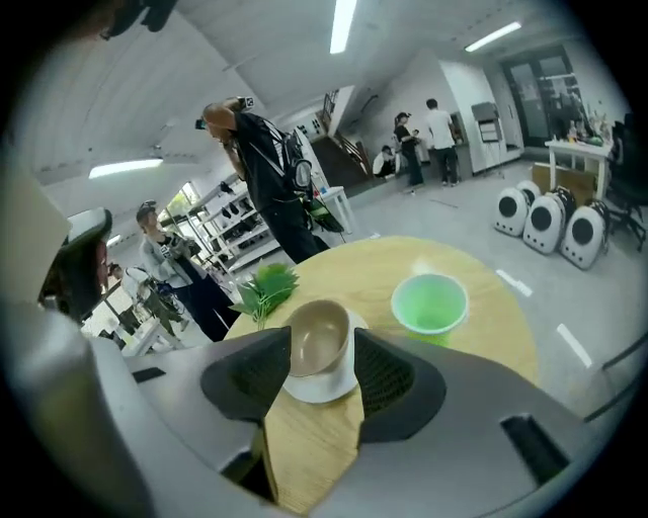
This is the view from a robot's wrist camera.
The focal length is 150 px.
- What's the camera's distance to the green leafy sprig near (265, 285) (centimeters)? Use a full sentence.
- The camera sees the green leafy sprig near (265, 285) at a depth of 34.1 centimeters.
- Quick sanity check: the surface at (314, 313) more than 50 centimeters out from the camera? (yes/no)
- no
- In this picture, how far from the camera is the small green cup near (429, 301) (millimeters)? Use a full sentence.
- The distance from the camera to the small green cup near (429, 301) is 154 millimeters.
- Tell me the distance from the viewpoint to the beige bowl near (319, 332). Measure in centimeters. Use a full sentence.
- The beige bowl near (319, 332) is at a depth of 22.6 centimeters.
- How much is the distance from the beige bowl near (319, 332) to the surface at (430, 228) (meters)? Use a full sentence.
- The segment joining the beige bowl near (319, 332) and the surface at (430, 228) has a length of 1.816 meters.
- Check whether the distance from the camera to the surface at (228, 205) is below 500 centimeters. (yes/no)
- yes
